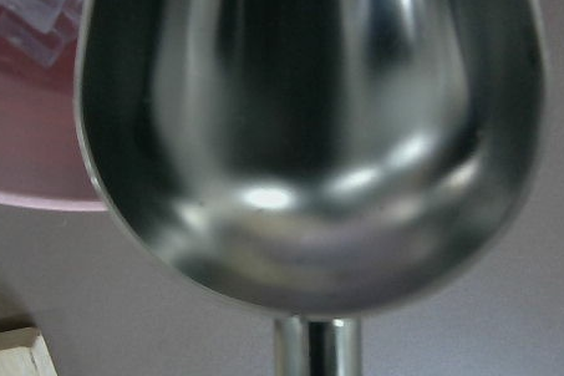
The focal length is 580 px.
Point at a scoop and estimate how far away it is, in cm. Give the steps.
Pixel: (313, 71)
Opposite edges: (103, 196), (519, 196)
Span in pixels = 519 − 103 = 416 px
Real span ≈ 9.8 cm
Depth = focal length × real span / span in pixels = 580 × 9.8 / 416 = 13.7 cm
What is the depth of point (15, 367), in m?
0.255
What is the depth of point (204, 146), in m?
0.132
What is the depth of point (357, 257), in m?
0.125
